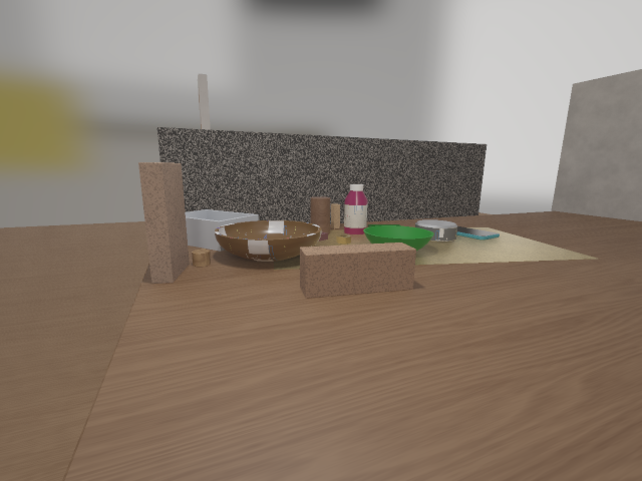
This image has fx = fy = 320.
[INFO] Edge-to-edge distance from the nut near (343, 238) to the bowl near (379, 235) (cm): 4.0
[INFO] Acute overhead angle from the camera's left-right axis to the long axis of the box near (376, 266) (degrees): 14
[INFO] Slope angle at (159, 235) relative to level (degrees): 90
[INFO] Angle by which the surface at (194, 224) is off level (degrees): 89
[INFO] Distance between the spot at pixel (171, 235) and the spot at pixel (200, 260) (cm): 7.9
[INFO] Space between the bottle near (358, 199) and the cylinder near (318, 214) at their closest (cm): 3.5
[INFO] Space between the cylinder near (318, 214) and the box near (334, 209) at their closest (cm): 4.7
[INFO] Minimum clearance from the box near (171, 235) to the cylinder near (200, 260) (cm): 0.5
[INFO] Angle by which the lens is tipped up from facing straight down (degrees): 77
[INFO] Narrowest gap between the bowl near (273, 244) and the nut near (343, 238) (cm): 7.0
